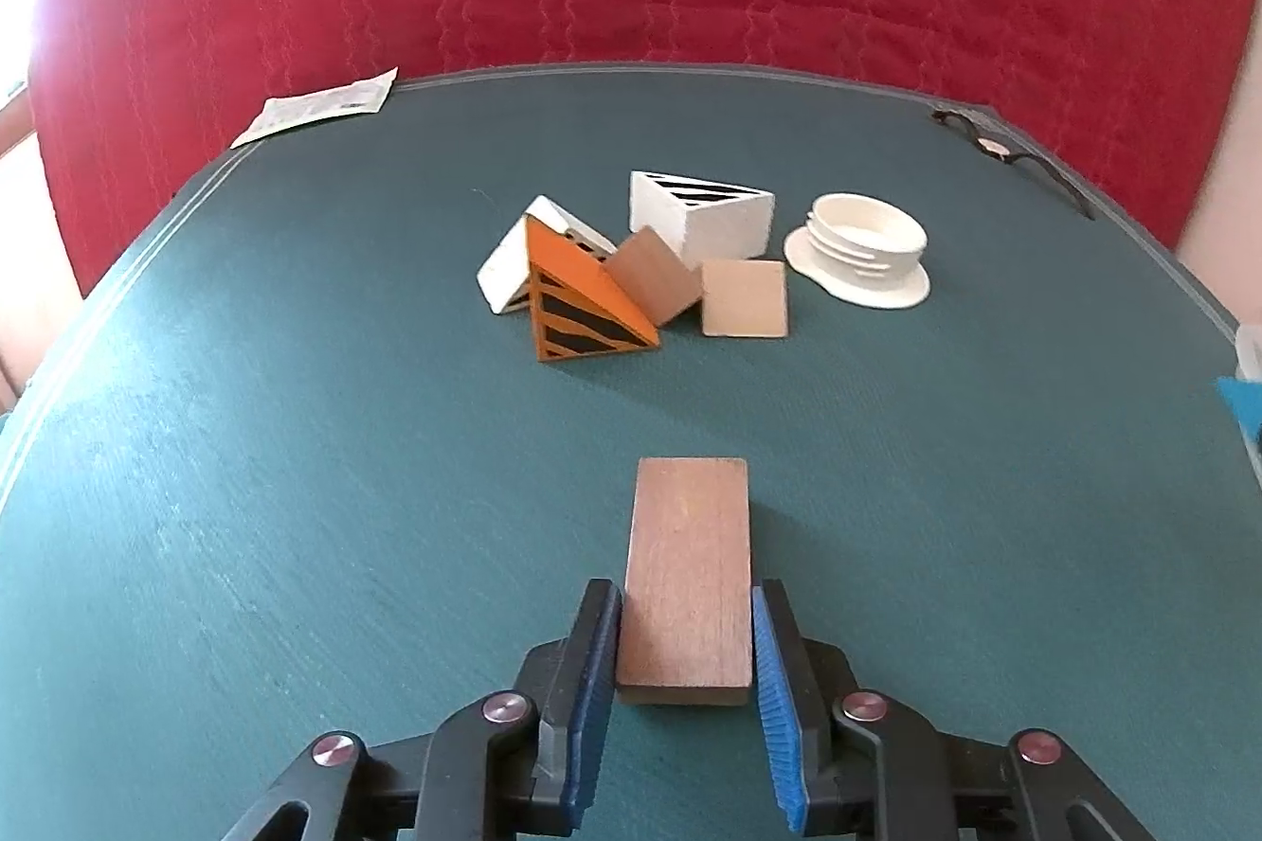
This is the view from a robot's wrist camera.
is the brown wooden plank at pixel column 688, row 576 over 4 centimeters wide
No.
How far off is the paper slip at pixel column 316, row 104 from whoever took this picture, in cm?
The depth is 36.7 centimeters.
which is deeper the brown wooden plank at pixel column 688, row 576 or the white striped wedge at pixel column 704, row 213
It's the white striped wedge.
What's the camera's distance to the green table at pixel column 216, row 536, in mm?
About 127 millimeters from the camera.
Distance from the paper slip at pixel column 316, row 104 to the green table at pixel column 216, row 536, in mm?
It comes to 443 millimeters.
